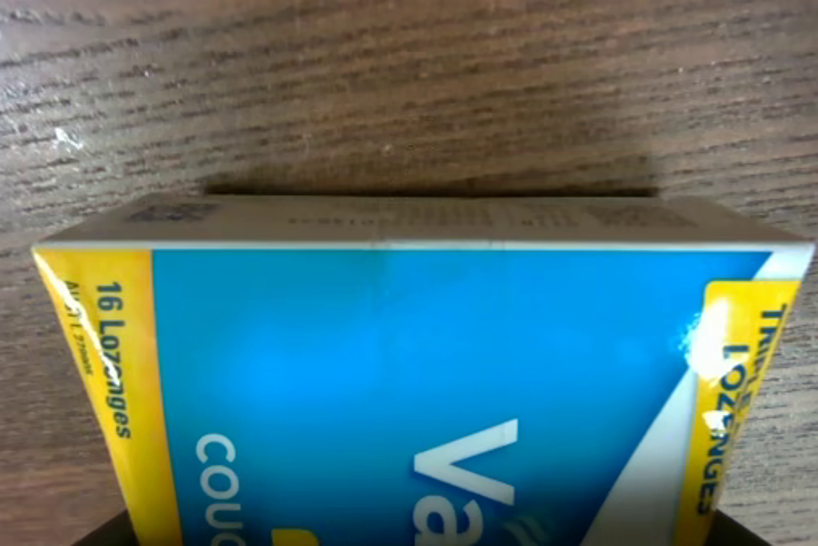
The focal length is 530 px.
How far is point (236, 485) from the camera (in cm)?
6.3
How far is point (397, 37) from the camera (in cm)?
7.3
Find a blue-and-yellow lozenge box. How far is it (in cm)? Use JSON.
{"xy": [425, 386], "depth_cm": 5.9}
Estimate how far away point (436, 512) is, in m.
0.065
